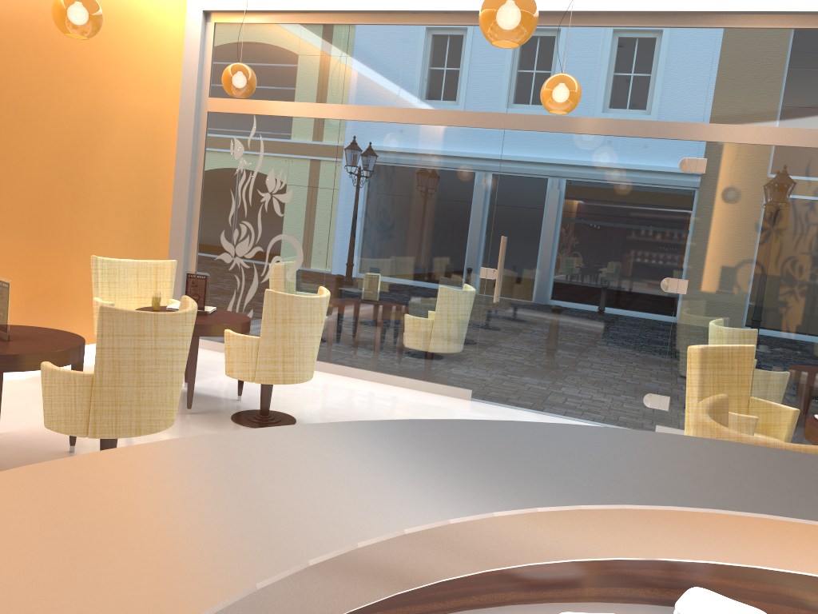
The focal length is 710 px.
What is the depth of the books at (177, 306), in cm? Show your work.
Endpoints: (166, 306), (216, 310)
True size ~ 40.1 cm
Apparent size = sqrt((216 - 166)**2 + (310 - 306)**2) = 50 px
Distance from the camera = focal length * true size / apparent size = 710 * 40.1 / 50 = 569.4 cm
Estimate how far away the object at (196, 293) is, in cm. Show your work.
Endpoints: (202, 273), (199, 310)
True size ~ 29.0 cm
Apparent size = sqrt((202 - 199)**2 + (310 - 273)**2) = 37 px
Distance from the camera = focal length * true size / apparent size = 710 * 29.0 / 37 = 556.5 cm
